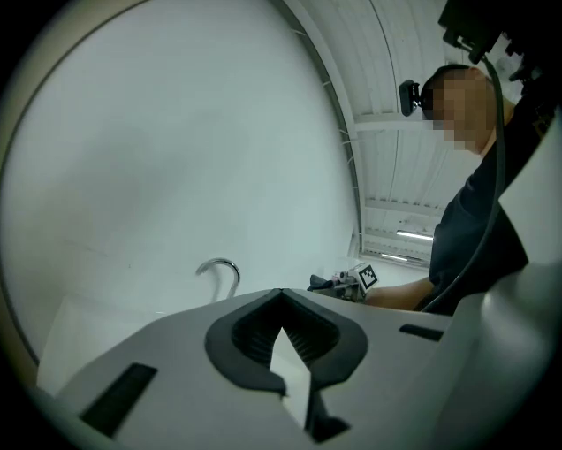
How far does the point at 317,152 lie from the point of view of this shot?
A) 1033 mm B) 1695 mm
A
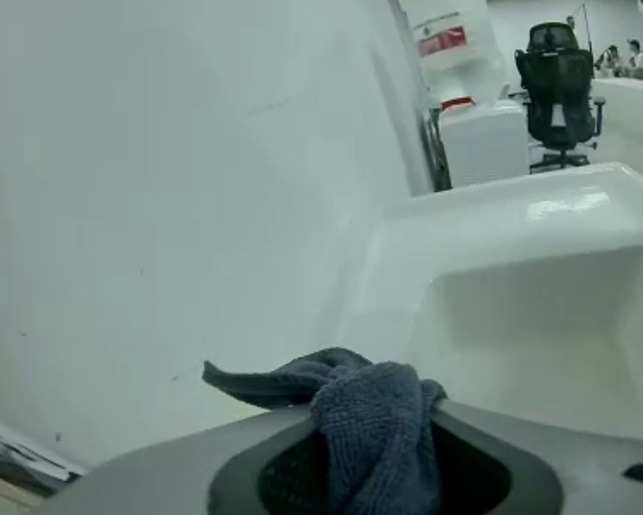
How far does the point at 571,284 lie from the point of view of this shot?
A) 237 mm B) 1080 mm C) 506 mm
A
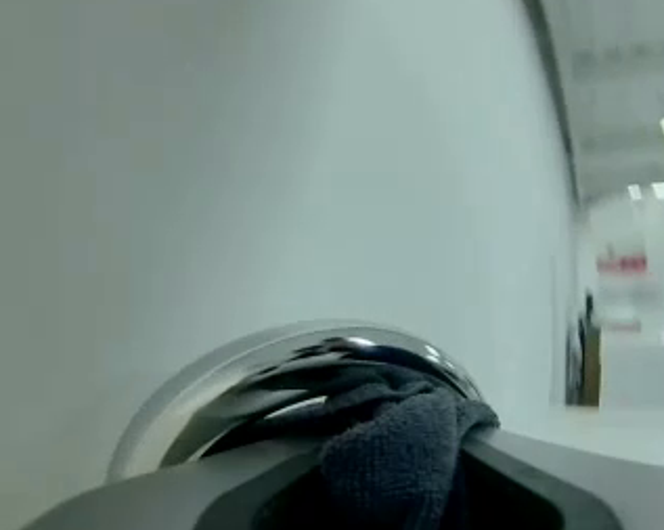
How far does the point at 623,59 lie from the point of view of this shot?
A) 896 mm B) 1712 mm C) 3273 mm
B
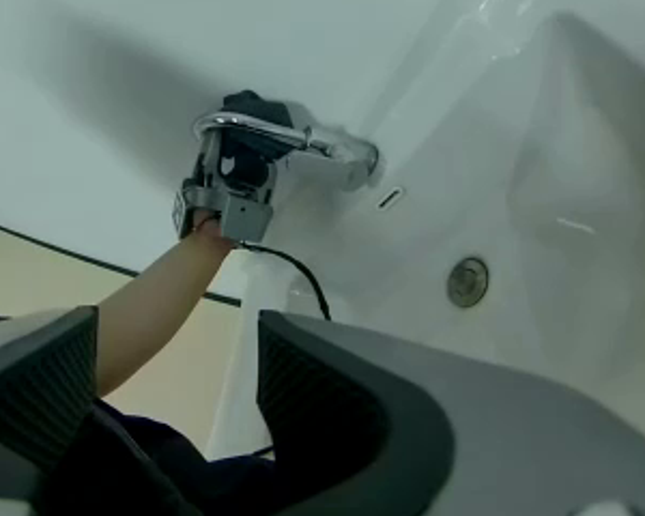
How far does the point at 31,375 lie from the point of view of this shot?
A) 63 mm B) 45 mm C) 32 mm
A
